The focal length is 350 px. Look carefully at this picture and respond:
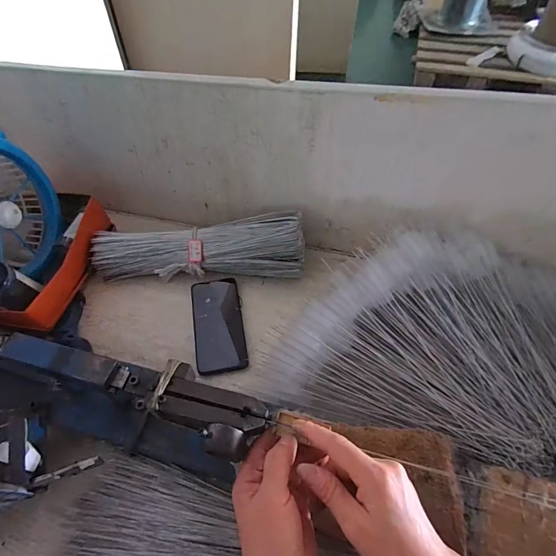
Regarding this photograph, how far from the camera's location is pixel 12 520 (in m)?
0.377

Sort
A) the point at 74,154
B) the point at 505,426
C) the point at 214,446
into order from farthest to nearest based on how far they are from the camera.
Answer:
the point at 74,154, the point at 505,426, the point at 214,446

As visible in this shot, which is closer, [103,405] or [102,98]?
[103,405]

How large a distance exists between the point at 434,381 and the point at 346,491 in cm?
22.3

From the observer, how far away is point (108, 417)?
0.411 m

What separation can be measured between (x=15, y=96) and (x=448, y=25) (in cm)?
240.7

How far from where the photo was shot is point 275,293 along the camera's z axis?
1.922ft

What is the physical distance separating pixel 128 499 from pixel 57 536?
87 millimetres

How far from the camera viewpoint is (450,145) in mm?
475

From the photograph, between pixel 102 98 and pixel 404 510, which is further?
pixel 102 98

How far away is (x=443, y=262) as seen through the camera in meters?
0.501

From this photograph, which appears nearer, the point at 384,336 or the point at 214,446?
the point at 214,446

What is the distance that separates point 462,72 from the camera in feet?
6.503

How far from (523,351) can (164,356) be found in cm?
48.8

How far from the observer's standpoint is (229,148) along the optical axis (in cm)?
54.9

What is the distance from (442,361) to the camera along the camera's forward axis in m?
0.457

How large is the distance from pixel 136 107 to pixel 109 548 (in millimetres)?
578

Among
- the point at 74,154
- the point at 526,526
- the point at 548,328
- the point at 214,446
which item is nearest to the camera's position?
the point at 214,446

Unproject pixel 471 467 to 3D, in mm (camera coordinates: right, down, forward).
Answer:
(210, 209, 394)

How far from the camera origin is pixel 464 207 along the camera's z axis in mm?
516

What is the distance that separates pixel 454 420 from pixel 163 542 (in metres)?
0.364

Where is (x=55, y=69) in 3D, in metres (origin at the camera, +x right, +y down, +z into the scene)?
(-0.322, -0.298, 0.508)

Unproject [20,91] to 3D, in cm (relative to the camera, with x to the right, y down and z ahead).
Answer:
(-40.1, -28.9, 54.2)
